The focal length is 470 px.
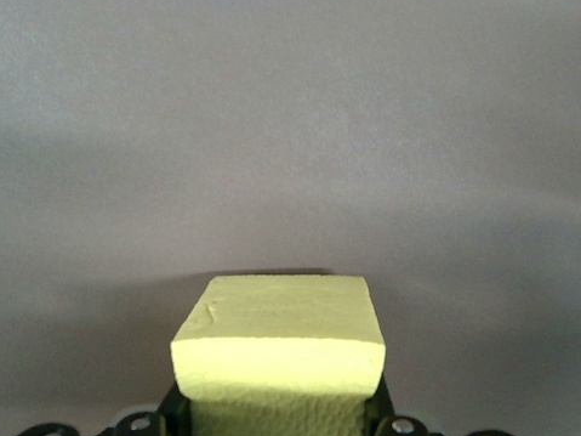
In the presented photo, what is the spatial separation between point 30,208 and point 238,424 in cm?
11.4

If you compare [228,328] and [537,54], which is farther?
[537,54]

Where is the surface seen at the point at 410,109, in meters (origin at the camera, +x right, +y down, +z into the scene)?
(0.051, -0.046, 0.196)

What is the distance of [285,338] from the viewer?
0.405ft

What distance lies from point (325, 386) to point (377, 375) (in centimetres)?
1.4

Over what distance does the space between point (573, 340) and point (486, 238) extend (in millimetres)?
74

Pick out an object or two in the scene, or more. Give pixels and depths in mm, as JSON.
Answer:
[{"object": "pale yellow block", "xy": [280, 345], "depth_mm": 123}]

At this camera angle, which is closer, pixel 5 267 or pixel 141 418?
pixel 141 418

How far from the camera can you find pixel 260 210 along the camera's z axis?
193mm

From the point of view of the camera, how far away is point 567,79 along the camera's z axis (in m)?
0.205

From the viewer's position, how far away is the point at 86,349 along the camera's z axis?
190 mm

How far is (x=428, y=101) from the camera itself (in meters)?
0.197

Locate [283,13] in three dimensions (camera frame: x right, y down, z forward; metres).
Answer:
(-0.003, -0.079, 0.183)

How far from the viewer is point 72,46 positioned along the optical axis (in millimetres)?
174

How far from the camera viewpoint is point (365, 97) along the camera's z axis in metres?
0.193

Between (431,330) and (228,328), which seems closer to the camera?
(228,328)

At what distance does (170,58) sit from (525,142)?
156mm

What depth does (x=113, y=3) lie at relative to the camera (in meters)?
0.174
